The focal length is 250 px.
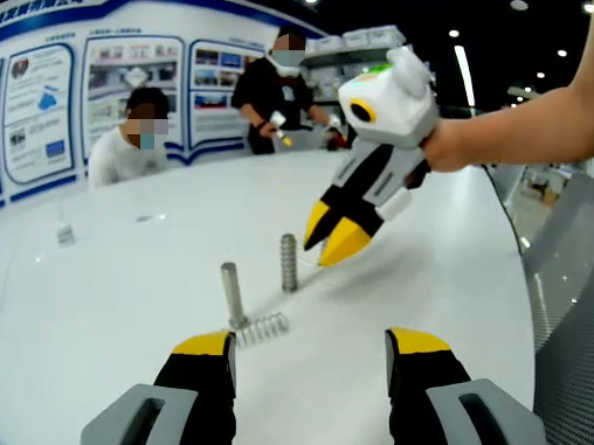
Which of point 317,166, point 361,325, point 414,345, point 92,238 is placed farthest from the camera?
point 317,166

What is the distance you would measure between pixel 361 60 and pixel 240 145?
1653 millimetres

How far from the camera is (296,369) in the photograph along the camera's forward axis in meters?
0.153

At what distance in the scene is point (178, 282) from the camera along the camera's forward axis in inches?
9.74

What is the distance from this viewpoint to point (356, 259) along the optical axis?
296 millimetres

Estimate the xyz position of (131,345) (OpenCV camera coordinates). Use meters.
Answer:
(-0.140, 0.104, 0.156)

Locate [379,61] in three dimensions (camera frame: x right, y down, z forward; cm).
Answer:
(89.0, -176.5, 218.5)

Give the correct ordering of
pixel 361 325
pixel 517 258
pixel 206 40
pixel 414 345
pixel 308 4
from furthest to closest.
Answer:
pixel 308 4, pixel 206 40, pixel 517 258, pixel 361 325, pixel 414 345

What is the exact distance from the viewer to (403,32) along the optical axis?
9.710 ft

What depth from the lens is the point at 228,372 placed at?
8.0 cm

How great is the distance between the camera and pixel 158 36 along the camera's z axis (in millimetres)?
1451

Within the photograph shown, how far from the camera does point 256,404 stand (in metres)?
0.125

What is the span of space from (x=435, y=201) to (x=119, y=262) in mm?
639

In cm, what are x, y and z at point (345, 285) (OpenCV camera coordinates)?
(5.0, 6.6, 24.8)

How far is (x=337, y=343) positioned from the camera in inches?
6.91

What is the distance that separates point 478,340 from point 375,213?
5.92 inches

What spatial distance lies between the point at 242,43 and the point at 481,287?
2.838 meters

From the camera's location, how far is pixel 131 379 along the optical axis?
12.5cm

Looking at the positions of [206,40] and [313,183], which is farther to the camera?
[206,40]

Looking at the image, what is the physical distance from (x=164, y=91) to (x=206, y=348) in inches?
91.10

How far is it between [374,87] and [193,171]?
0.901m

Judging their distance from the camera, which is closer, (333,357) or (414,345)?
(414,345)

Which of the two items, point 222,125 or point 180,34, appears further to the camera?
point 222,125
